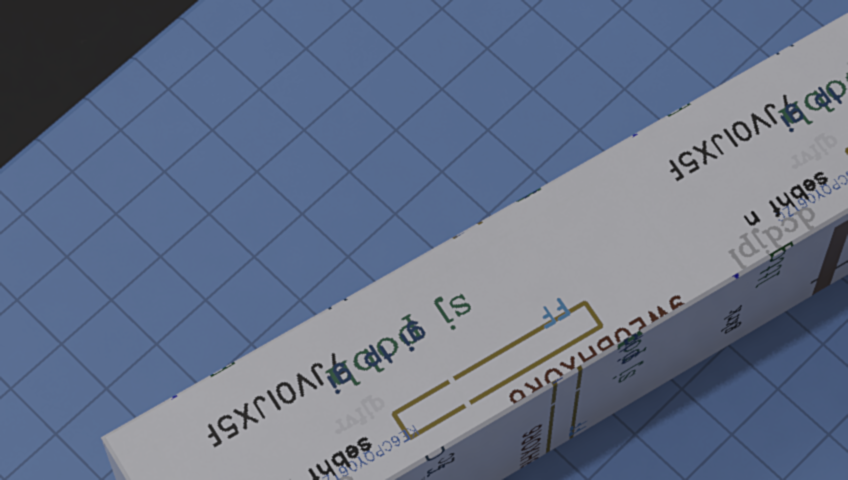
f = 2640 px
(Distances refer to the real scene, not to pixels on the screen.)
the spot at pixel (303, 429) → the spot at pixel (360, 424) length - 12mm
the spot at pixel (681, 247) to the spot at pixel (308, 182) dist - 101mm
camera range to the spot at pixel (846, 159) - 574mm
the spot at pixel (393, 301) to the spot at pixel (846, 159) straight line - 104mm
the spot at pixel (303, 429) distance from lens - 550mm
the spot at pixel (308, 182) camera range - 622mm
the spot at pixel (541, 303) distance from lens - 561mm
